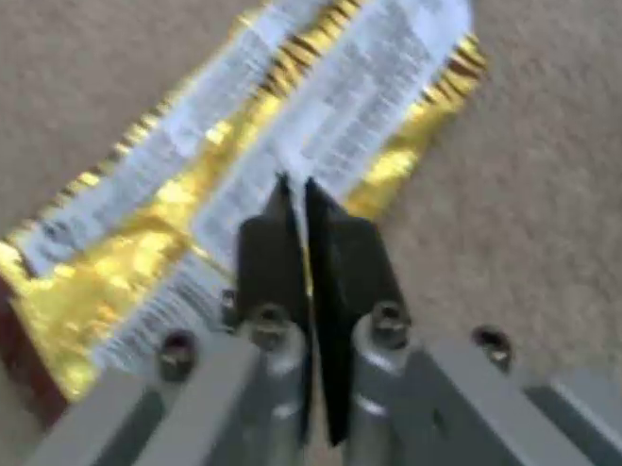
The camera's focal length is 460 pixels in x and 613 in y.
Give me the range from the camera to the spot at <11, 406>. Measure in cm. Looks like 12.6 cm.
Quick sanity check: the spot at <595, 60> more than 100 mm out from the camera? yes
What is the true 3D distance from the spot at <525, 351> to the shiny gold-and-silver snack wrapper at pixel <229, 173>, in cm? 11.6 cm
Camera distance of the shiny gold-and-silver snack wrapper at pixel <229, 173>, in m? About 0.153 m.
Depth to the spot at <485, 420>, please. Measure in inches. 2.8 in or so.
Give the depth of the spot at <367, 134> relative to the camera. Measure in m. Roughly 0.168 m.
